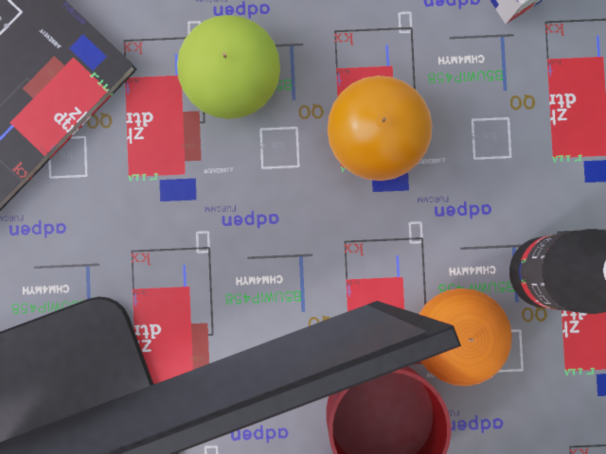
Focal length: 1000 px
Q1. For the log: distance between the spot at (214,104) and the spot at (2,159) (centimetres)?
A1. Roughly 18.7 centimetres.

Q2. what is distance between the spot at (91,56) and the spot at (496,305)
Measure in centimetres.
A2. Roughly 38.9 centimetres.

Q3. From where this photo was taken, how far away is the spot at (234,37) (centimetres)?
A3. Roughly 77.2 centimetres.

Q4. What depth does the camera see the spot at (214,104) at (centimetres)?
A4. Roughly 78.4 centimetres.

